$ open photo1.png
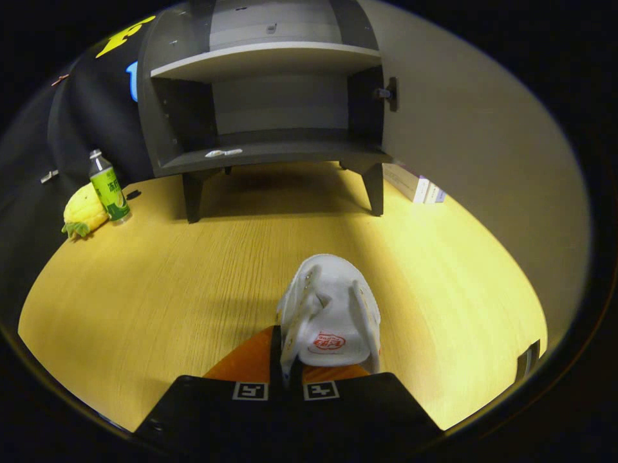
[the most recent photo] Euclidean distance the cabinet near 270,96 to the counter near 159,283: 50.7 cm
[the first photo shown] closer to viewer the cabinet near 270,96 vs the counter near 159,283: the counter
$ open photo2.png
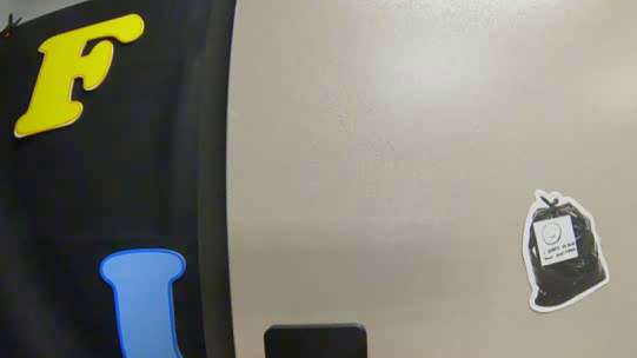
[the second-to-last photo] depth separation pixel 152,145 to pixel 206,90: 10.4 cm
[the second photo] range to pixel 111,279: 55.2 cm
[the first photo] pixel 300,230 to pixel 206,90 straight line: 44.3 cm
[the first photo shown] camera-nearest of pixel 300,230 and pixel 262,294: pixel 262,294
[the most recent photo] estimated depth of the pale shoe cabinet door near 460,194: 16.4 cm
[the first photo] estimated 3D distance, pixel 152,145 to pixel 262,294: 31.7 cm
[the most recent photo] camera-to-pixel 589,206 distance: 15.7 cm
